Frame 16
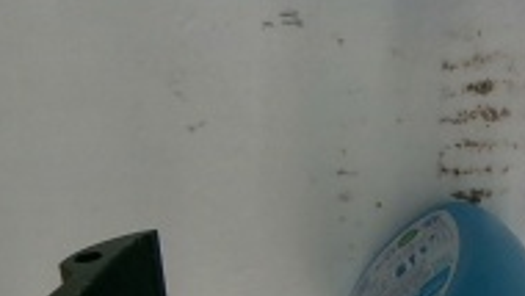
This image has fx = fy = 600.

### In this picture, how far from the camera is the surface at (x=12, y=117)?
The range from the camera to the surface at (x=12, y=117) is 27.5 cm.

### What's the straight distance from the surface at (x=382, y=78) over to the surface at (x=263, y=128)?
distance from the surface at (x=382, y=78) to the surface at (x=263, y=128) is roughly 5.3 cm

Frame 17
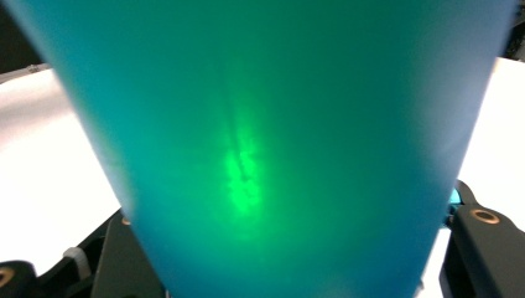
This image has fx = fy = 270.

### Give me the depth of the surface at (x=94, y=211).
The distance between the camera and the surface at (x=94, y=211) comes out to 18.6 cm.

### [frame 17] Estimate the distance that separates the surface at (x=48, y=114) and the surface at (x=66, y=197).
In the real scene, the surface at (x=48, y=114) and the surface at (x=66, y=197) are separated by 16.9 cm, point to point.

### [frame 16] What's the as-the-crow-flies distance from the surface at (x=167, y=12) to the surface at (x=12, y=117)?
The Euclidean distance from the surface at (x=167, y=12) to the surface at (x=12, y=117) measures 7.9 cm.

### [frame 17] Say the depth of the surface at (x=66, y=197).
The z-distance from the camera to the surface at (x=66, y=197) is 20.1 cm.

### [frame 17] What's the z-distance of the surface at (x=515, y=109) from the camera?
The surface at (x=515, y=109) appears at a camera distance of 21.4 cm.

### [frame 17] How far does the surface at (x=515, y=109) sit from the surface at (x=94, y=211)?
Going straight from the surface at (x=94, y=211) to the surface at (x=515, y=109) covers 32.9 cm.

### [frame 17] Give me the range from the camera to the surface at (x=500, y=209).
Measured from the camera, the surface at (x=500, y=209) is 14.9 cm away.

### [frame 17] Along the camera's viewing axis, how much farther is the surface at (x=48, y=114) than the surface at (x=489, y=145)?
The difference in camera distance, the surface at (x=48, y=114) minus the surface at (x=489, y=145), is 12.5 cm.

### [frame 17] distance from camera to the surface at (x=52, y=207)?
From where the picture was taken, the surface at (x=52, y=207) is about 19.4 cm away.

